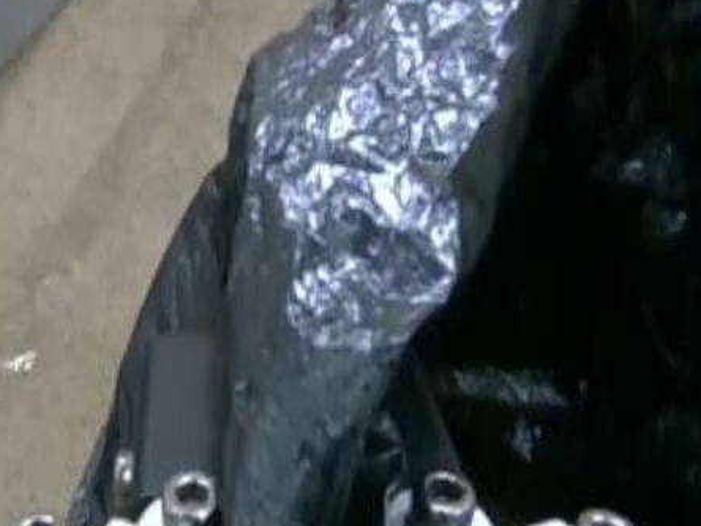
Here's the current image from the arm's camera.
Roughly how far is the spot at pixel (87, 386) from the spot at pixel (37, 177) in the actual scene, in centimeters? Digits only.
21.6
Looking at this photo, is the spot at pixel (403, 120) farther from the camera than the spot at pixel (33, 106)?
no
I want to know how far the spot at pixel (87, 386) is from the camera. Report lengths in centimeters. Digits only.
61.0
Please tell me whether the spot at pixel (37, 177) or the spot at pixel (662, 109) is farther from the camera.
spot at pixel (37, 177)
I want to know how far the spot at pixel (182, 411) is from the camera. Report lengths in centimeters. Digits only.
10.7
